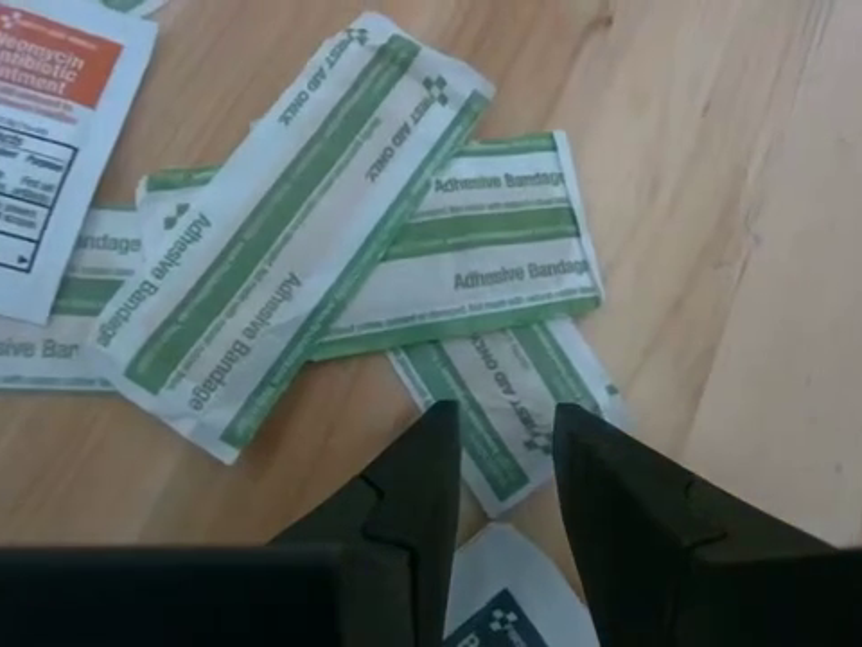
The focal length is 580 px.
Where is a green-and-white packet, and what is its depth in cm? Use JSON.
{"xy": [212, 324], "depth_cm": 10.5}
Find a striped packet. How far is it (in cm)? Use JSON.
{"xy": [489, 266], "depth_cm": 11.8}
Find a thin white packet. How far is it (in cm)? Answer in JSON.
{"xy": [2, 151], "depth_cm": 10.4}
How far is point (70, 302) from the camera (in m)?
0.102
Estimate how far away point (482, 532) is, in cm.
10.8
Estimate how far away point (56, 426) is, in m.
0.098
